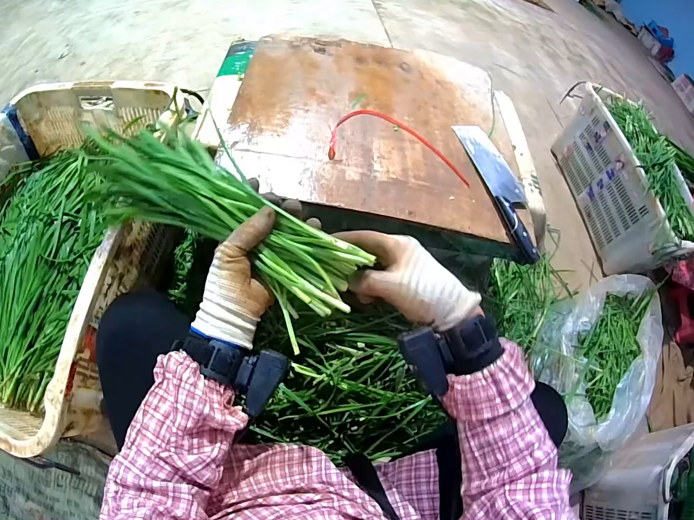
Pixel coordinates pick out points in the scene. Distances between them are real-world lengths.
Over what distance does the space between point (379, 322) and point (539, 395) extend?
293 mm

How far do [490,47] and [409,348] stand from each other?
205.0 cm

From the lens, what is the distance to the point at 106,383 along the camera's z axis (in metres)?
0.328

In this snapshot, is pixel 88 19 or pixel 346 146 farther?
pixel 88 19

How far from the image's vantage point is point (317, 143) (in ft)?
1.760

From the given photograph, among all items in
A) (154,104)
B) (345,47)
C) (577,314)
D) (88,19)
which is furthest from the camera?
(88,19)

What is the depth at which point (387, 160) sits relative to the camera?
1.822 ft

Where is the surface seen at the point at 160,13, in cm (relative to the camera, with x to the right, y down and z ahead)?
(-83.7, -121.1, 128.4)

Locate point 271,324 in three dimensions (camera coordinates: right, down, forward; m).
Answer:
(-0.136, 0.118, 0.650)

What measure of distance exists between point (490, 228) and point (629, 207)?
0.880 m

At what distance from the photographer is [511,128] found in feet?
2.344

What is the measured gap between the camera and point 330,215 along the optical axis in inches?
26.47

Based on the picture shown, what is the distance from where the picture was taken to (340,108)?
1.913 ft

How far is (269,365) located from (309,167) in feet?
0.958

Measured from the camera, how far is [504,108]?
2.461 ft

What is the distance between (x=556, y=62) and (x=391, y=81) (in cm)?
221.9

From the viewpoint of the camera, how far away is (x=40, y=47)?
1107mm

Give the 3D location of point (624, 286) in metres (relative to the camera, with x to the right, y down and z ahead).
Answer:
(0.838, 0.059, 0.858)

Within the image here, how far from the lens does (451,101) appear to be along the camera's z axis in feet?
2.226

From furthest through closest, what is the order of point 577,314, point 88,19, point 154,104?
point 88,19
point 577,314
point 154,104

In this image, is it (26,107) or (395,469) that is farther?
(26,107)

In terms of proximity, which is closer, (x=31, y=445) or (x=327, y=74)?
(x=31, y=445)

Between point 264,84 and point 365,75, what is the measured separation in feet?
0.652
